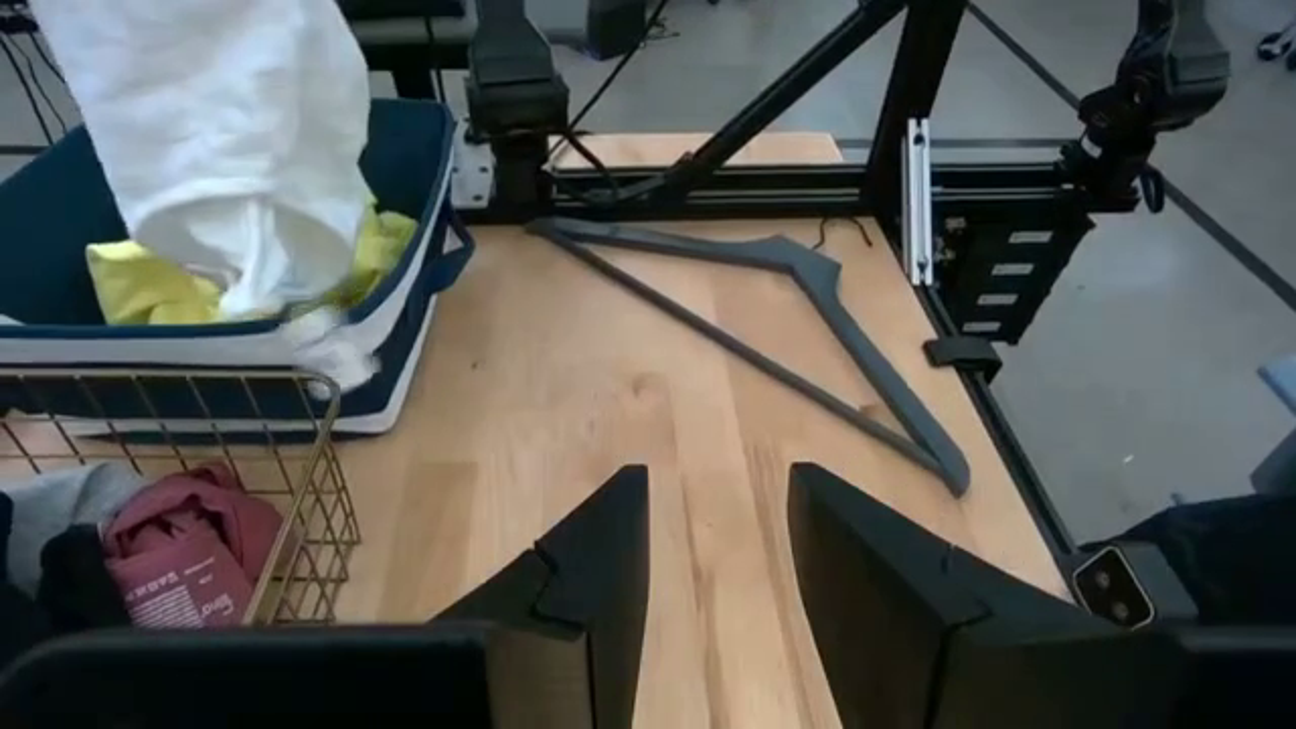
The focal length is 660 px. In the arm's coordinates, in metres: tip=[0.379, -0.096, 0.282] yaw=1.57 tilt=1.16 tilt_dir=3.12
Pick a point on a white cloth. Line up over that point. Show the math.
White cloth: pixel (217, 84)
Spot straight below the gripper: below the image
Error right in the image ≈ -0.227 m
Error up in the image ≈ 0.270 m
Image right, in the arm's axes = (cos(yaw), sin(yaw)) = (cos(1.57), sin(1.57)) = (0.001, 1.000)
Image up, in the arm's axes = (-sin(yaw), cos(yaw)) = (-1.000, 0.001)
Move = error right · image right + error up · image up = -0.227 · (0.001, 1.000) + 0.270 · (-1.000, 0.001) = (-0.270, -0.227) m
Goal = tip + move = (0.379, -0.096) + (-0.270, -0.227) = (0.109, -0.323) m
Length of the move = √((-0.270)² + (-0.227)²) = 0.353 m
Lined up to begin with (within 0.02 m)? 0.353 ≥ 0.02, so no
